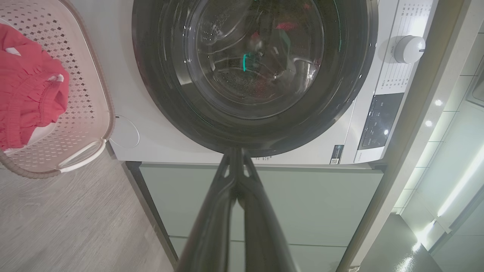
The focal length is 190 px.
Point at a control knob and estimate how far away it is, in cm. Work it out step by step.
Location: (406, 48)
Endpoints: (395, 48), (423, 50)
Apparent span = sqrt((423 - 395)^2 + (50 - 48)^2) = 28 px
Real span ≈ 5.9 cm
Distance from the camera = focal length * real span / apparent span = 190 * 5.9 / 28 = 40.0 cm
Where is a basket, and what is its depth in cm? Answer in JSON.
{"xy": [85, 150], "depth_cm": 38.1}
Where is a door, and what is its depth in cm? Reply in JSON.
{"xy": [351, 87], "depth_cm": 39.1}
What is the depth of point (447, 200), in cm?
109.6
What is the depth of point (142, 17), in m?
0.37
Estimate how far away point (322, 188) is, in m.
0.62
